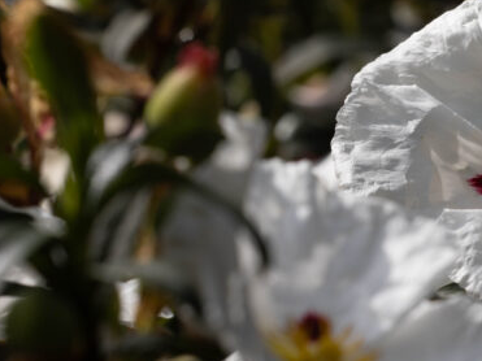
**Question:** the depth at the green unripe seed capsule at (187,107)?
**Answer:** 0.274 m

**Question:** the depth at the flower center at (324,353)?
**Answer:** 0.277 m

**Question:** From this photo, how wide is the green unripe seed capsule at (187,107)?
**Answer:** 0.010 m

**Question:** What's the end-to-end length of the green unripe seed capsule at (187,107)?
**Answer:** 0.015 m

